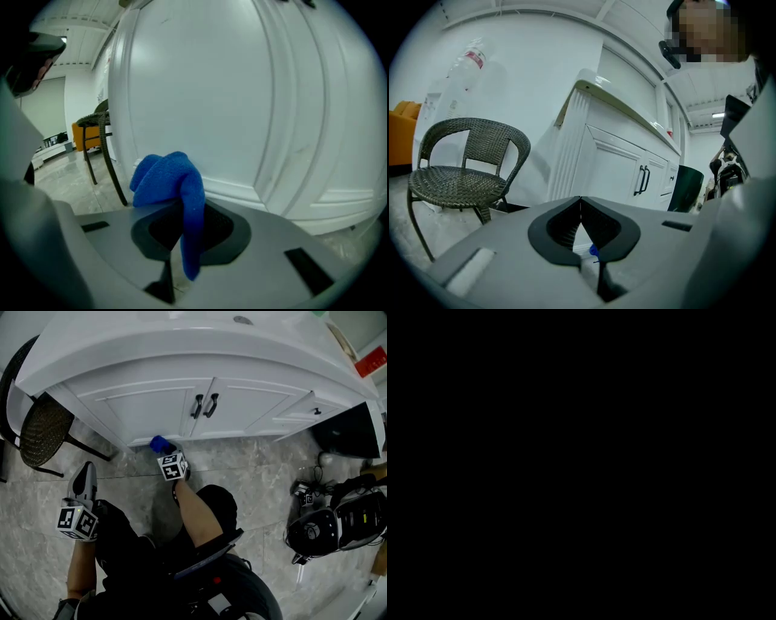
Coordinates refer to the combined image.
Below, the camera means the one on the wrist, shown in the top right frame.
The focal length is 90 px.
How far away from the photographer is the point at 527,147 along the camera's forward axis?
0.379m

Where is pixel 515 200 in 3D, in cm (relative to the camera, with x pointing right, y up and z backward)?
(-52.0, -38.6, -58.3)

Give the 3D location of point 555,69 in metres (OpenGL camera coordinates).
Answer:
(-0.242, 0.789, -0.667)

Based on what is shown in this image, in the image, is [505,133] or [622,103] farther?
[505,133]

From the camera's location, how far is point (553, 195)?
20.2cm

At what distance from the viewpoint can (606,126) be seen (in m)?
0.256

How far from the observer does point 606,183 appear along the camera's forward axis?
0.268 metres

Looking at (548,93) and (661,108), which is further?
(661,108)

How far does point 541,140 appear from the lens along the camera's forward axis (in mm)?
652

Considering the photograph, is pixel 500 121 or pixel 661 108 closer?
pixel 500 121

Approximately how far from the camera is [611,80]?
1053mm

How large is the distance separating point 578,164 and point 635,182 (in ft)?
0.869

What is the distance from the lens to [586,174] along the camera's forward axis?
0.237 m

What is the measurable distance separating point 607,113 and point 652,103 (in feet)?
6.799

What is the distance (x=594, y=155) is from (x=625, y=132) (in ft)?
0.476

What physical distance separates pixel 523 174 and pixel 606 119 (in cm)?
67.7

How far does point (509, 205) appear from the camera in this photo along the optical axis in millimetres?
557

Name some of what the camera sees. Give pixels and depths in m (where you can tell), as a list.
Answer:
- wicker chair [465, 166]
- cabinet doors [621, 169]: 0.292 m
